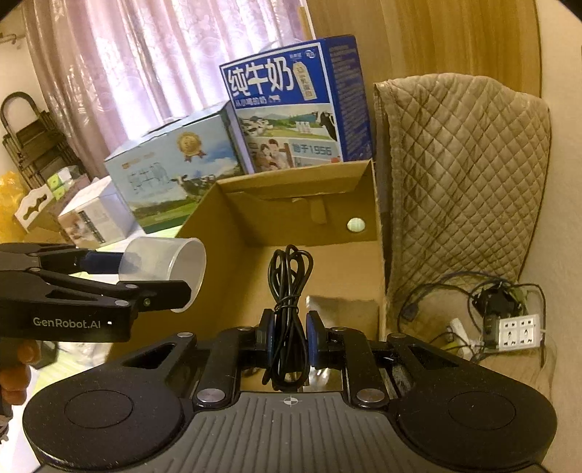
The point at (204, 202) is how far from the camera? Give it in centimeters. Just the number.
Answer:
33.5
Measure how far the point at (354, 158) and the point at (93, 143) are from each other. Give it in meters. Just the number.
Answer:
1.863
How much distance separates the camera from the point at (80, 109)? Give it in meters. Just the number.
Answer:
1.218
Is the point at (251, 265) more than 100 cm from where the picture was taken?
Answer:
No.
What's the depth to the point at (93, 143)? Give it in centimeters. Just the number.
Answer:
139.8
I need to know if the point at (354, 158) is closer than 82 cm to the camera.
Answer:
Yes.
